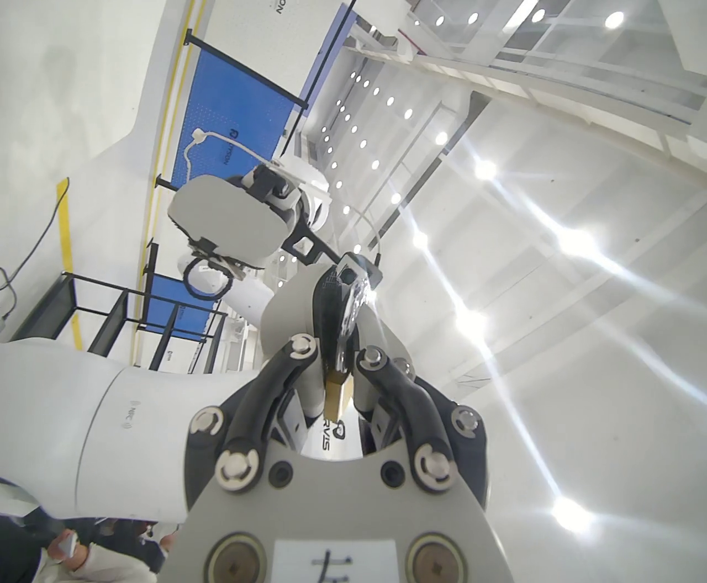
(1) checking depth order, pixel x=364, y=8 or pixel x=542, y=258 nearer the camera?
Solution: Pixel x=542, y=258.
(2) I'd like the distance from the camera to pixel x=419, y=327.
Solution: Roughly 577 cm from the viewpoint.
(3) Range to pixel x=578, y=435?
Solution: Depth: 293 cm.
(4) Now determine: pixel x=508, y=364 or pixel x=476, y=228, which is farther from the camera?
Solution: Pixel x=476, y=228 is further away.
